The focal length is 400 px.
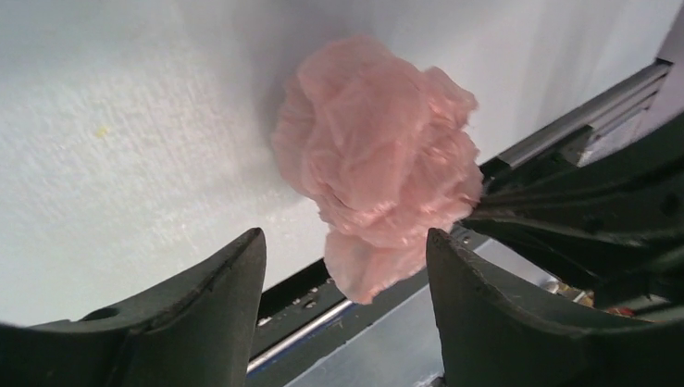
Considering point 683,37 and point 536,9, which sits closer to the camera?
point 536,9

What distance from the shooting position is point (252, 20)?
185 millimetres

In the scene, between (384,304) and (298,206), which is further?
(384,304)

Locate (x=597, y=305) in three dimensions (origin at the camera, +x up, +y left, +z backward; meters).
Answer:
(-0.057, -0.130, -0.200)

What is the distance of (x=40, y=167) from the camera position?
167 mm

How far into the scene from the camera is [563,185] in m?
0.186

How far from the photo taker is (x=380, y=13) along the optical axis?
225mm

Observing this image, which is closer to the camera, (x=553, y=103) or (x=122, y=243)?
(x=122, y=243)

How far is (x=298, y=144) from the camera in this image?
196 mm

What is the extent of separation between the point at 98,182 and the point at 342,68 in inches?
4.88

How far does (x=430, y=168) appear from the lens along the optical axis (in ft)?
0.598

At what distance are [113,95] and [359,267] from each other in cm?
14.0

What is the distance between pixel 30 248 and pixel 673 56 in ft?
2.612

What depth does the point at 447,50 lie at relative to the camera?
10.90 inches

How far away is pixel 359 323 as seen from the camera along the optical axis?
426 mm

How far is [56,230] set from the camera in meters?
0.186

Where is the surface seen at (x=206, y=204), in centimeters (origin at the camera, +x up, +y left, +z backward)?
(-0.6, 7.7, -22.8)

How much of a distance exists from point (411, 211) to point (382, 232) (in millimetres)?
18

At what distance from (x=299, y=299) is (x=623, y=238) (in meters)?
0.245

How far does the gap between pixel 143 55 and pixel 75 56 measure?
24 mm

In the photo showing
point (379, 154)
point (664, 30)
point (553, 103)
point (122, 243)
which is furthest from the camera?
point (664, 30)

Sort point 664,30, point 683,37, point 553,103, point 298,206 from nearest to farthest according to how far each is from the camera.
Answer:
point 298,206
point 553,103
point 664,30
point 683,37

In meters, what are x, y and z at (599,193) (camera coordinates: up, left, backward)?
(0.000, -0.112, -0.170)
